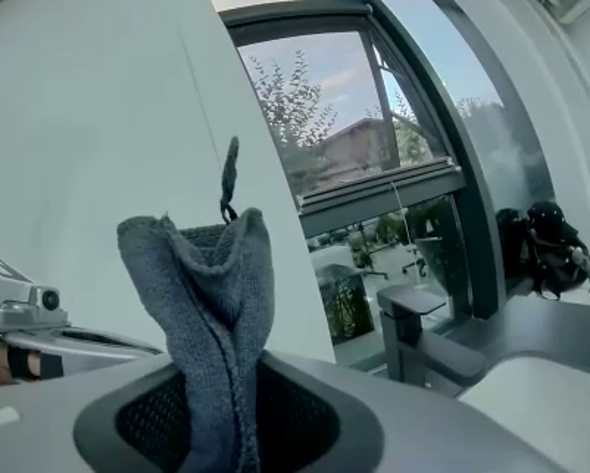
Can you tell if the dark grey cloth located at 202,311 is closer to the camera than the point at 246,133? Yes
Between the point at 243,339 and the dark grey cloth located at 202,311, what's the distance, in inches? 0.8
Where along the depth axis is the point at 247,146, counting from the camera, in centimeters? 35.0
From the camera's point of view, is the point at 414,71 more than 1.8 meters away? No
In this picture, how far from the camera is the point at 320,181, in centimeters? 73.0
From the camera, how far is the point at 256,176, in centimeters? 35.0
